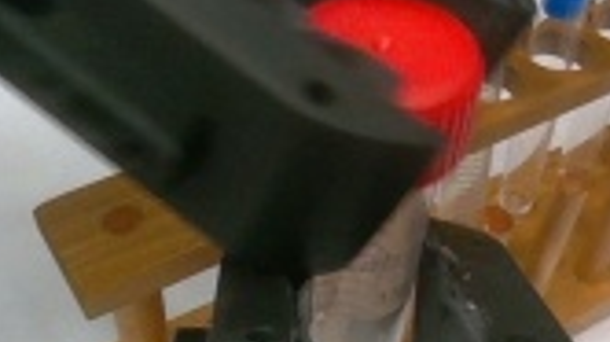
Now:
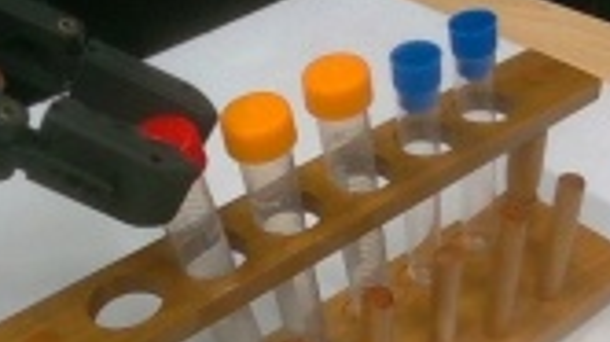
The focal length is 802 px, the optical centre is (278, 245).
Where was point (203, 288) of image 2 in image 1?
hidden
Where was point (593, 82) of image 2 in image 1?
out of view
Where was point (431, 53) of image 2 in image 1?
out of view
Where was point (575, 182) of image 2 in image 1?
out of view
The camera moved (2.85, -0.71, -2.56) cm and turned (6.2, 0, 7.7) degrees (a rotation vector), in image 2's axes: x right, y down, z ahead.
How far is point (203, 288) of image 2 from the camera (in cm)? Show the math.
Same point in image 1: hidden, so can't triangulate
Estimated depth ≈ 23.3 cm
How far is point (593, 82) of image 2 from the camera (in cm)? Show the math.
Same point in image 1: out of view, so can't triangulate
Estimated depth ≈ 29.9 cm
